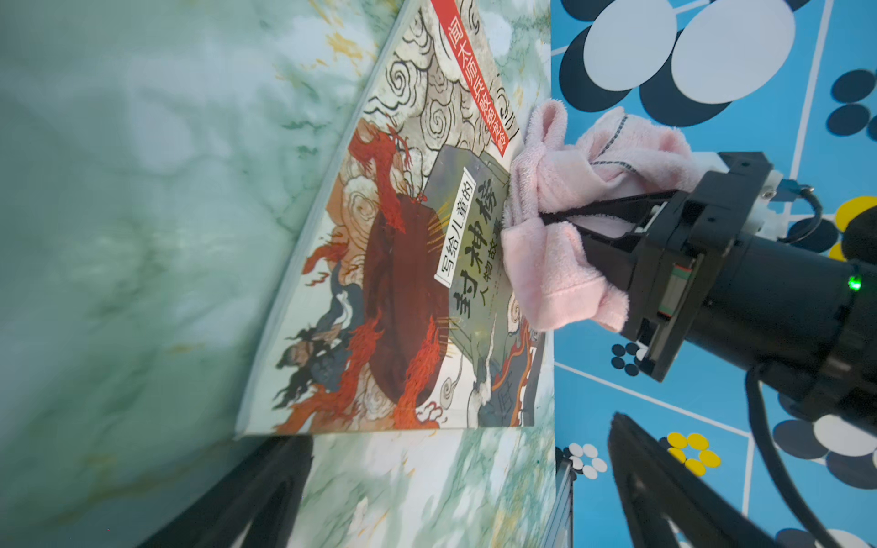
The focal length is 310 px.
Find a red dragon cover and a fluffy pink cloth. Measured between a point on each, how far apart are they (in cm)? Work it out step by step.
Red dragon cover: at (403, 284), depth ≈ 11.9 cm
Fluffy pink cloth: at (551, 266), depth ≈ 15.6 cm
Gap across the image ≈ 6.9 cm
Depth gap = 15.6 − 11.9 = 3.7 cm
Distance = √(gap across the image² + depth gap²) = √(6.9² + 3.7²) = 7.8 cm
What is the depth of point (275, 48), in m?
0.08
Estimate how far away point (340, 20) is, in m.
0.09
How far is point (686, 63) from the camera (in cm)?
27.9
